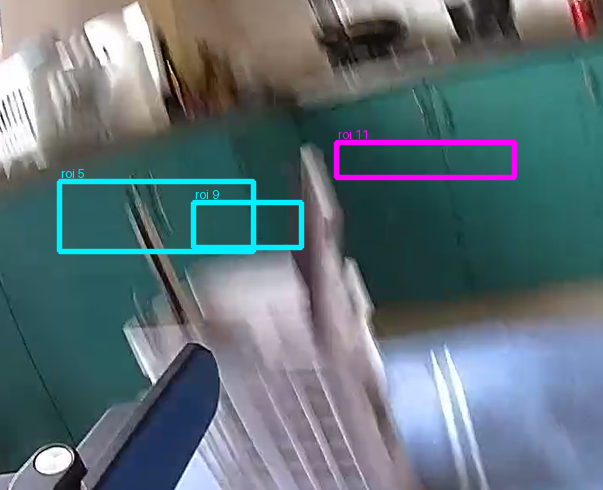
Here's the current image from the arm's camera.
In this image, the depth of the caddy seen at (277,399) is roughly 29.9 cm.
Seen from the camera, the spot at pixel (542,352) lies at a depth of 42.9 cm.
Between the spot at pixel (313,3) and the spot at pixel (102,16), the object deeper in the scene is the spot at pixel (313,3).
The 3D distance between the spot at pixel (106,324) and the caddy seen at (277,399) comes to 68.3 cm.
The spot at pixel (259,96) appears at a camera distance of 179.7 cm.
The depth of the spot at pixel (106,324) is 89.4 cm.
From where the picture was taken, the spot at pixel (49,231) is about 80.7 cm away.
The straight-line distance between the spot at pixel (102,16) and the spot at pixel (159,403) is 181.9 cm.
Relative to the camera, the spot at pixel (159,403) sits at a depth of 9.7 cm.
